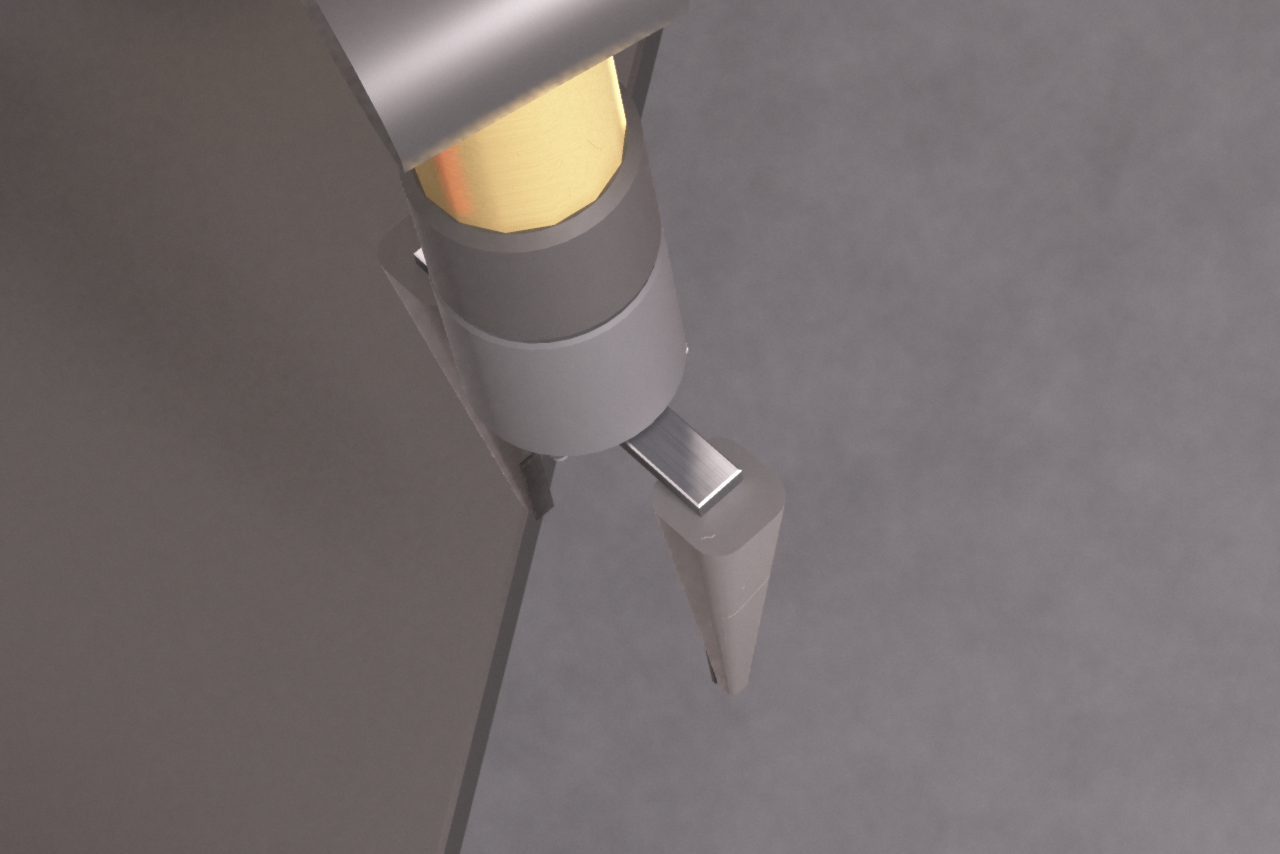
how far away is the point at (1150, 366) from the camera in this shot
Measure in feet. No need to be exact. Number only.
6

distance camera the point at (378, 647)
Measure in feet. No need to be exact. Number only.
4

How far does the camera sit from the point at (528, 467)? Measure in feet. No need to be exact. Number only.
3

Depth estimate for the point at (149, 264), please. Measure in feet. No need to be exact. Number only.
4

